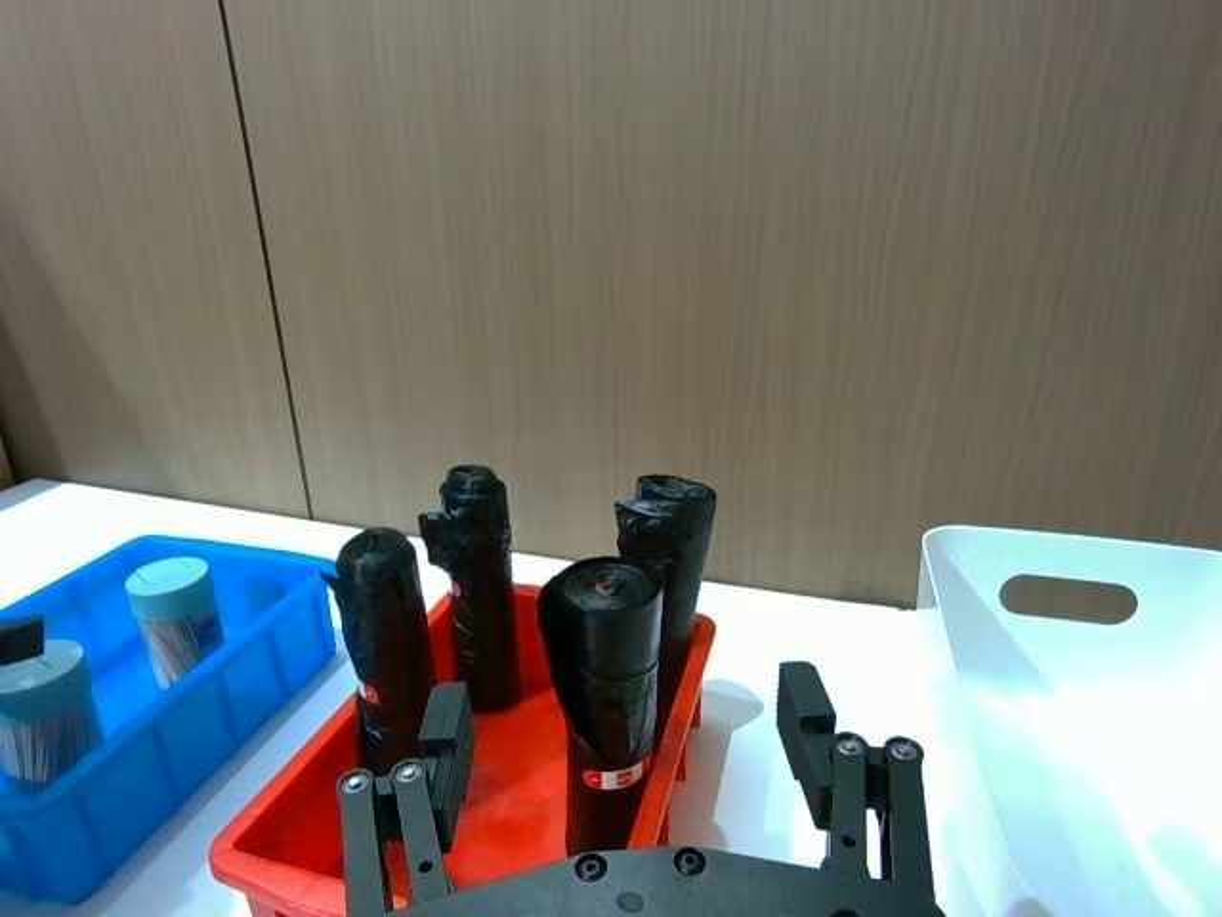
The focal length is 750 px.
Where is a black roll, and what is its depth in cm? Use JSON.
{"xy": [464, 535], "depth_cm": 44.1}
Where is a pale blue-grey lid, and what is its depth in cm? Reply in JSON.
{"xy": [167, 591], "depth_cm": 47.6}
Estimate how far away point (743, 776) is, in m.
0.441
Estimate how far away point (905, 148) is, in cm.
49.0
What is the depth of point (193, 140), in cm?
65.2
